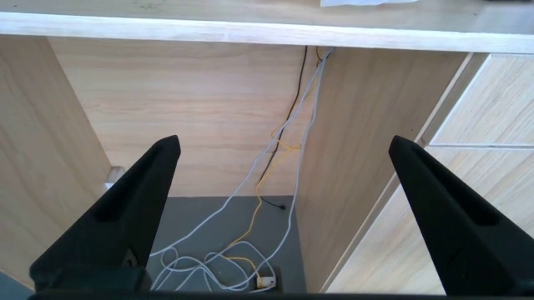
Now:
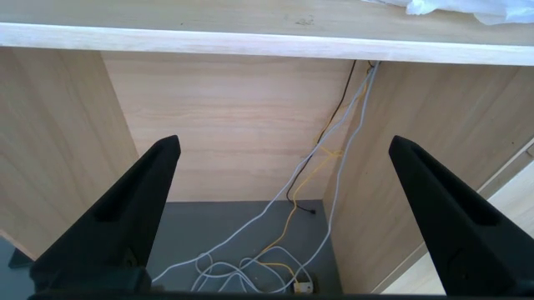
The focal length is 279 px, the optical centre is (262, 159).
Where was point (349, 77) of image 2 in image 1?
[301, 72]
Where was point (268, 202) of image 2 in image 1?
[238, 197]
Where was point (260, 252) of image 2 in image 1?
[226, 247]
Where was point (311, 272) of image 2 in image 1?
[275, 266]
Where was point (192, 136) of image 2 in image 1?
[155, 131]
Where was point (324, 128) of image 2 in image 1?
[284, 123]
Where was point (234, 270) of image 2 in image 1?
[198, 264]
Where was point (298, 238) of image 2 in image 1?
[265, 233]
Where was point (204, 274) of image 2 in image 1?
[168, 268]
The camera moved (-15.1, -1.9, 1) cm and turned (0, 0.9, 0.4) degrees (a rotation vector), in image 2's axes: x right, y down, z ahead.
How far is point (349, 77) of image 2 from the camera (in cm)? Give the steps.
In image 1: (301, 72)
Lens distortion: small
Without the rotation = (301, 72) rotated by (0, -0.9, -0.4) degrees = (296, 72)
Parallax in x = 296 - 349 = -53 px
Pixels from centre = 296 - 262 = 34 px
Depth = (focal length * move right - pixels from centre * move ahead) / parallax = (279 * (-15.1) - 34 * 1) / (-53) = (-4212.9 - 34) / (-53) = -4246.9 / (-53) = 80.1 cm
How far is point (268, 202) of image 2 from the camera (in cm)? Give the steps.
In image 1: (238, 197)
Lens distortion: small
Without the rotation = (238, 197) rotated by (0, -0.9, -0.4) degrees = (234, 197)
Parallax in x = 234 - 268 = -34 px
Pixels from centre = 234 - 262 = -28 px
Depth = (focal length * move right - pixels from centre * move ahead) / parallax = (279 * (-15.1) - (-28) * 1) / (-34) = (-4212.9 - (-28)) / (-34) = -4184.9 / (-34) = 123.1 cm
